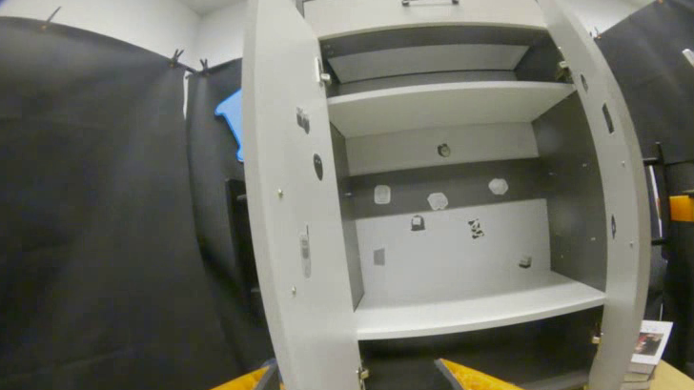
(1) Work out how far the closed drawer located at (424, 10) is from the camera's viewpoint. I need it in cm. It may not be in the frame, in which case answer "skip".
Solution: 48.2 cm.
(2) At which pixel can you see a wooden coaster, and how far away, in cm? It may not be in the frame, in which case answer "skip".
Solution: skip
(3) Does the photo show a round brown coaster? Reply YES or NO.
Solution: NO.
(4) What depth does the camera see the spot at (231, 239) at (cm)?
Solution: 106.7 cm.
